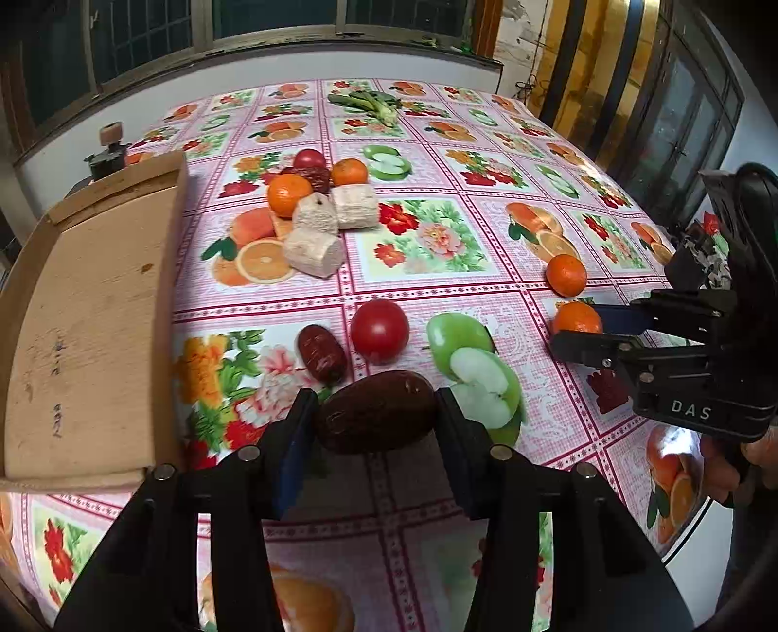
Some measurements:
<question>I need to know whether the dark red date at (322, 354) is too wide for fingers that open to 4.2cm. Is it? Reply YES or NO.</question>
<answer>NO</answer>
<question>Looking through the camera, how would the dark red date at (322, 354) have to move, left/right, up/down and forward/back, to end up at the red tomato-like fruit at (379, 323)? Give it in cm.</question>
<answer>right: 2.6 / up: 1.4 / forward: 0.4</answer>
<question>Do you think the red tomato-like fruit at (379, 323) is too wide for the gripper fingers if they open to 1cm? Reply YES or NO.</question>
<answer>YES</answer>
